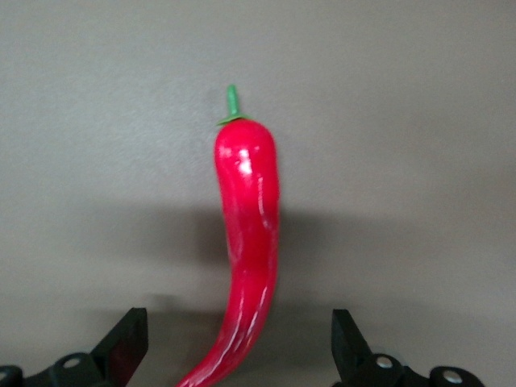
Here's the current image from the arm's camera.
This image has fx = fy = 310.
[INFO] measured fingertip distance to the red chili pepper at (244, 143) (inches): 3.5
